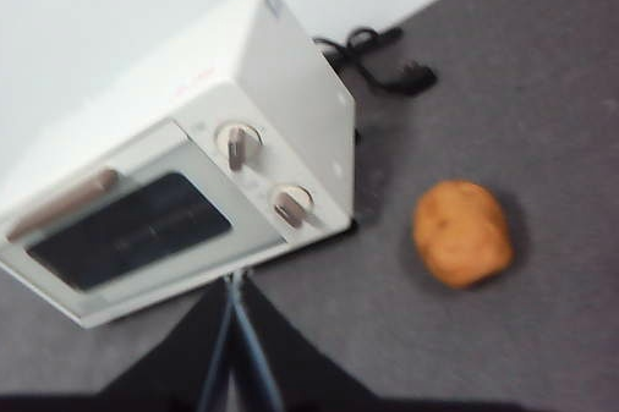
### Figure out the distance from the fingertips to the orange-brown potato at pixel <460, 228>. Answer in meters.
0.278 m

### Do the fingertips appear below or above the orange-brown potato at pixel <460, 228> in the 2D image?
below

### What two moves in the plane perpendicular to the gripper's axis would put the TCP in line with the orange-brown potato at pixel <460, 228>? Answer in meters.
0.149 m to the right / 0.089 m down

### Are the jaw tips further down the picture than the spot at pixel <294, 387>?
no

